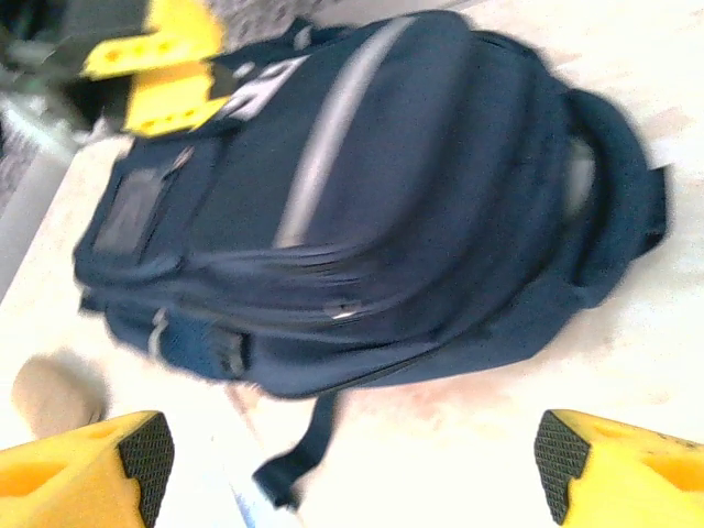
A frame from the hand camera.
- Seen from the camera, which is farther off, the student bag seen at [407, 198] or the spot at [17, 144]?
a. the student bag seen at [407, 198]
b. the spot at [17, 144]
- b
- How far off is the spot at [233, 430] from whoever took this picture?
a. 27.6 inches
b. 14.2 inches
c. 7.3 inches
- b
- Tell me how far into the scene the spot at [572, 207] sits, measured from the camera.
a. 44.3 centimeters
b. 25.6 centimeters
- b
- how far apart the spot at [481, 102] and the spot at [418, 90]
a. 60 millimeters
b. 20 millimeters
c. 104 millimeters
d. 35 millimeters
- d
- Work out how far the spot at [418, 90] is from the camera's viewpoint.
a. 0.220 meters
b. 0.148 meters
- a
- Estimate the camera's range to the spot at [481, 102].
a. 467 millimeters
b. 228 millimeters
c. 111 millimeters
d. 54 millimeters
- b
